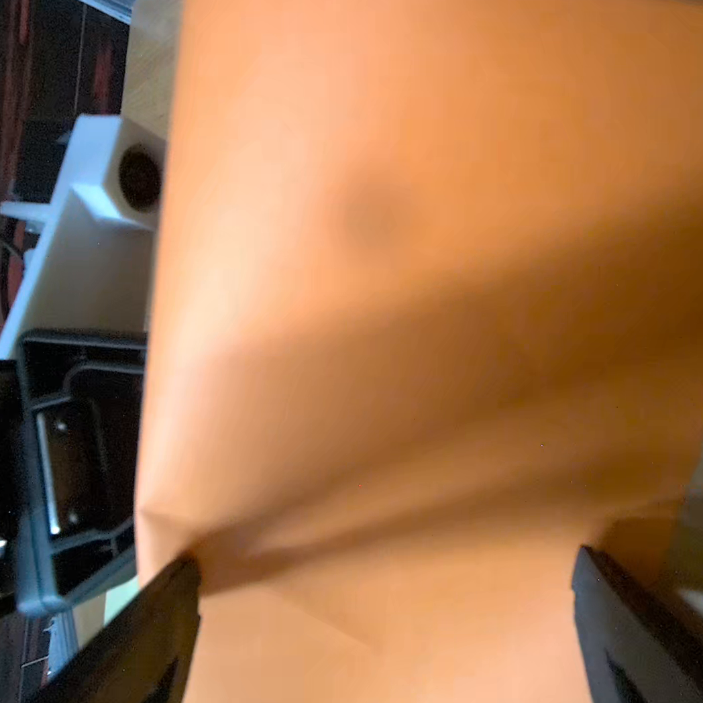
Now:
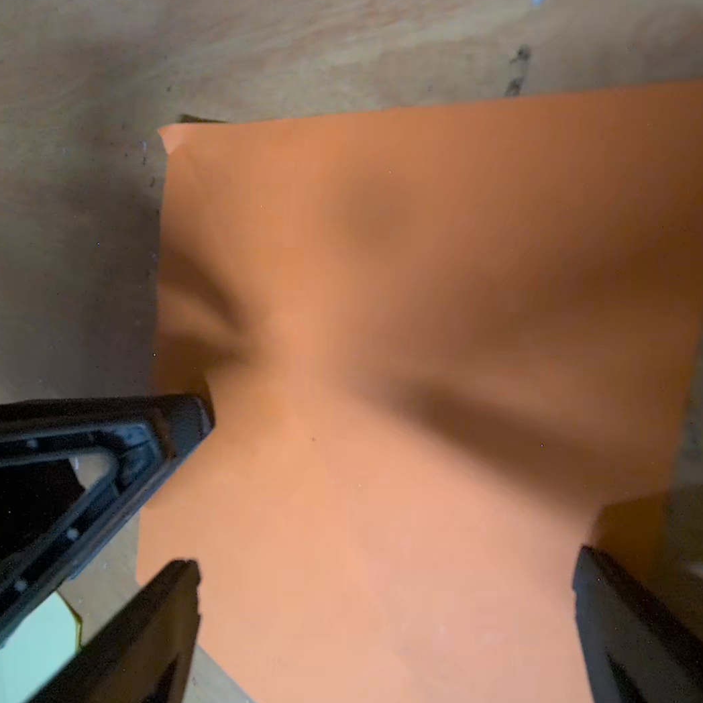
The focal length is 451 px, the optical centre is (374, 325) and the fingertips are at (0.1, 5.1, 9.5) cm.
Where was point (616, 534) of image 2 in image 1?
[618, 542]
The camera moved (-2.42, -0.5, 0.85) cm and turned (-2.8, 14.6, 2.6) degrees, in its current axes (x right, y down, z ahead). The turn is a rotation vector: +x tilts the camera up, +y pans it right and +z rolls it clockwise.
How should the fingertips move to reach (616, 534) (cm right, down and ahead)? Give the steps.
Match in image 1: (618, 542)
Lens distortion: small
With the camera's turn undone = (618, 542) rotated by (2.8, -14.6, -2.6) degrees = (489, 489)
Disparity in x = 489 − 616 = -127 px
Pixels from centre = 489 − 374 = 115 px
Depth = (focal length × move right − pixels from centre × move ahead) ÷ disparity = (451 × (-2.42) − 115 × 0.85) ÷ (-127) = (-1091.42 − 97.75) ÷ (-127) = -1189.17 ÷ (-127) = 9.4 cm
Right of the camera ≈ 5.0 cm
Down from the camera ≈ 4.1 cm
Offset = (right, down, depth) − fingertips = (5.0, 4.1, 9.4) − (0.1, 5.1, 9.5) = (4.9, -1.0, -0.1) cm
Would the fingertips close on that exact spot? maybe
